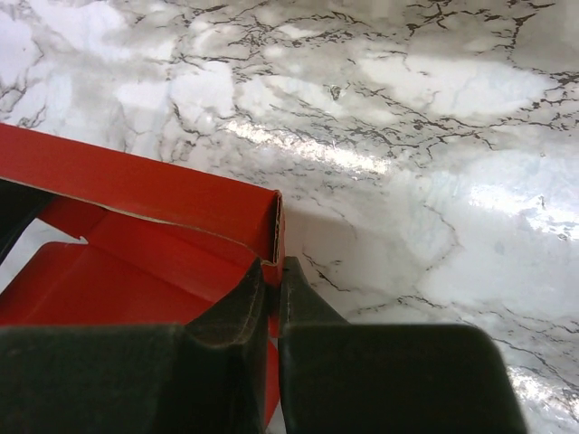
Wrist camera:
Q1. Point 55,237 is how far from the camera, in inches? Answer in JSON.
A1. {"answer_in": 9.2}

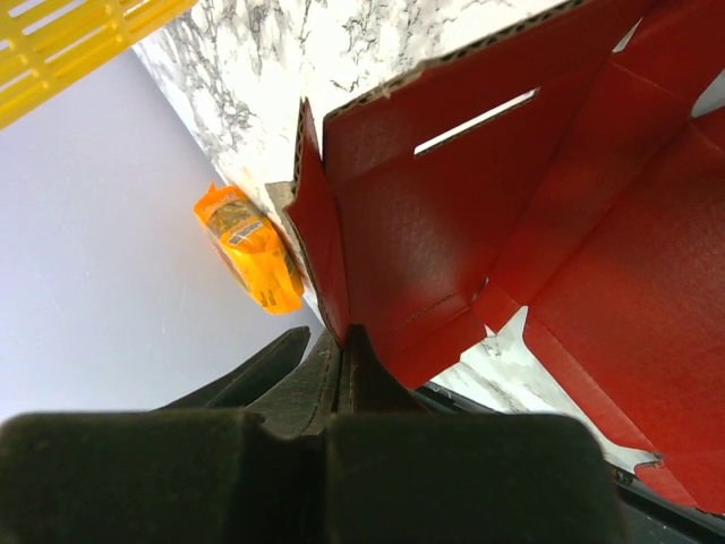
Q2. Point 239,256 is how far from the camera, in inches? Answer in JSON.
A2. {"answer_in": 22.1}

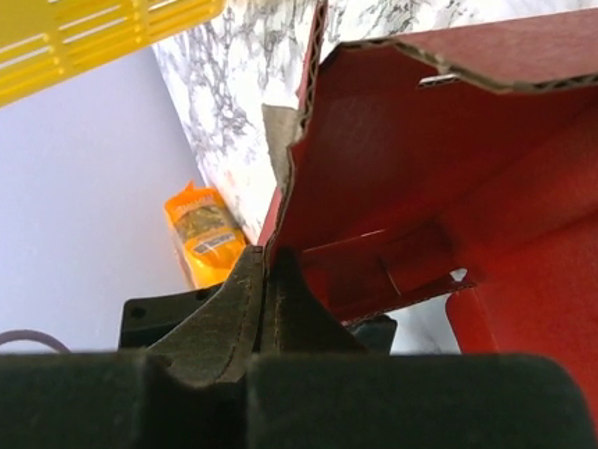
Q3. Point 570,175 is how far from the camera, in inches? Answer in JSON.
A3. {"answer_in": 5.9}

